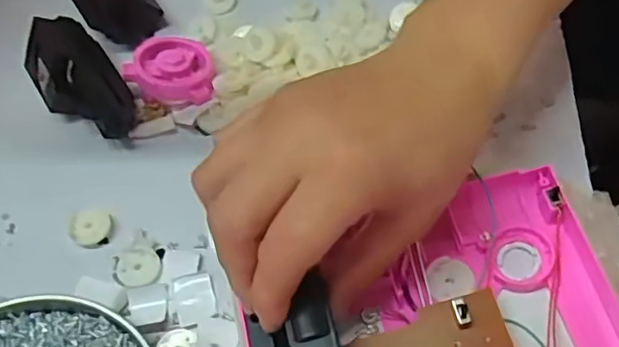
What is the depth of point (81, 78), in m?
0.35
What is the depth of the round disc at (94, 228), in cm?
33.3
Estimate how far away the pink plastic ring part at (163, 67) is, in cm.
37.5
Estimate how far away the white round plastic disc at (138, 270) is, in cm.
32.0
